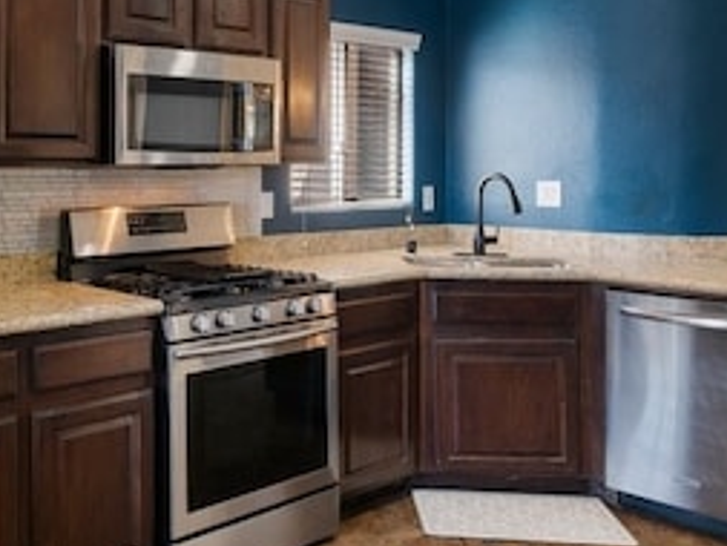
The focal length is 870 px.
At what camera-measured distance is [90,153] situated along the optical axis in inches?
110

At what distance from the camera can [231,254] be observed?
3668 mm

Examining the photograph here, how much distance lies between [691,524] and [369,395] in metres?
1.30

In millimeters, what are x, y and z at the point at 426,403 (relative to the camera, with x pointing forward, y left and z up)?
(3798, -235, -531)

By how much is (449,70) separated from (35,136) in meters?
2.77

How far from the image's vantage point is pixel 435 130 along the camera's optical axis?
15.8 feet

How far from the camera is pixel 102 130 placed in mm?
2837

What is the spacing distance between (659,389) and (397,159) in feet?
5.66

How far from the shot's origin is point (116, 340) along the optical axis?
2.55 meters

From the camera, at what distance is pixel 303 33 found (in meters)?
3.53

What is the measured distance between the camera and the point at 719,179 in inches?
166

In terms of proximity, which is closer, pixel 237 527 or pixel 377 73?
pixel 237 527

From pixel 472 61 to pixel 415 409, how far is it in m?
2.00

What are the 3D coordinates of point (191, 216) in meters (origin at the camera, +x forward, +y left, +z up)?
(3.42, 0.70, 0.23)

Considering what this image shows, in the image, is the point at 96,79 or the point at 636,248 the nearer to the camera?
the point at 96,79

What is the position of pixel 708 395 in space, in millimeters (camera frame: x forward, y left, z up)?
(3525, -1223, -426)

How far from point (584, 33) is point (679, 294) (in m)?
1.51

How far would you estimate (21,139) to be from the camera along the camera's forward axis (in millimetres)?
2596

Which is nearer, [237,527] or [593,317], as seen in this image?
[237,527]

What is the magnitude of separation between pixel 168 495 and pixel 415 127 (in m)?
2.62

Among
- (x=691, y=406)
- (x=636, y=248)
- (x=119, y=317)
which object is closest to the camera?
(x=119, y=317)

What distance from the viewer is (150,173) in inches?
132

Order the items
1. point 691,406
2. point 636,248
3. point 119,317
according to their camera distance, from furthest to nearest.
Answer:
1. point 636,248
2. point 691,406
3. point 119,317
